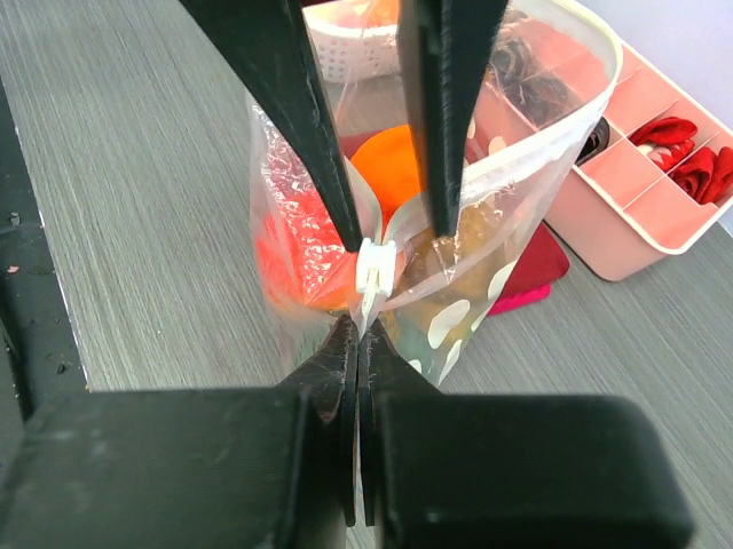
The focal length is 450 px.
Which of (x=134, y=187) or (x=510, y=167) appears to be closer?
(x=510, y=167)

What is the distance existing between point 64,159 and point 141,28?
198 millimetres

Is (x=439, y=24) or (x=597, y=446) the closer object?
(x=597, y=446)

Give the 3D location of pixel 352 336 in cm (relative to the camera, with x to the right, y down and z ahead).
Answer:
(-0.4, 1.7, 12.0)

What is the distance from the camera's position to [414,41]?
0.102m

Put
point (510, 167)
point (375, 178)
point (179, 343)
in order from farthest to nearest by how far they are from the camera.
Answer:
point (179, 343), point (375, 178), point (510, 167)

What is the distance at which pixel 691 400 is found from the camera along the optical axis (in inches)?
17.06

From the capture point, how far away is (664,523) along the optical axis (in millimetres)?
30

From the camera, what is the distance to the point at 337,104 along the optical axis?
20.15 inches

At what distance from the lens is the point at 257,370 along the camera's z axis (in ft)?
1.184

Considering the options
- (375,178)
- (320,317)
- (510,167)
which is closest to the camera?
(510,167)

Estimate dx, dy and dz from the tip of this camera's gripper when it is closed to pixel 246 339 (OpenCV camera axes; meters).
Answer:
(-0.097, 0.036, 0.221)

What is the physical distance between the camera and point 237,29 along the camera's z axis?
0.286 feet

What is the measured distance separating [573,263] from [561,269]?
1.73 inches

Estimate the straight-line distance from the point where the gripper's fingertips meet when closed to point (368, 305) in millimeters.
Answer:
30

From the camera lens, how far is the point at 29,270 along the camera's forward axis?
1.206 feet

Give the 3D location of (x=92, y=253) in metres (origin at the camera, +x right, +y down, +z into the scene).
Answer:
(-0.233, -0.017, 0.376)

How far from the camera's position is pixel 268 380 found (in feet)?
1.176

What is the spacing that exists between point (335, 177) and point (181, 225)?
1.076 feet

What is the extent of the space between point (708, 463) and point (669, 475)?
1.638ft

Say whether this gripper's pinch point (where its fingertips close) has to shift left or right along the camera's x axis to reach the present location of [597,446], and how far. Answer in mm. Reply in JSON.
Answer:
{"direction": "right", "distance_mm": 20}

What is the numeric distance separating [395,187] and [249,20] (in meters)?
0.173

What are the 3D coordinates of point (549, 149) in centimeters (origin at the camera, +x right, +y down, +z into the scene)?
(6.2, -4.3, 15.3)

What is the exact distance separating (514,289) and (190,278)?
289 millimetres

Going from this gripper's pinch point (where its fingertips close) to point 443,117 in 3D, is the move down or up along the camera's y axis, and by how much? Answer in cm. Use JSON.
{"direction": "up", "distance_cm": 5.6}

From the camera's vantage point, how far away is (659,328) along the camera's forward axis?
0.465 meters
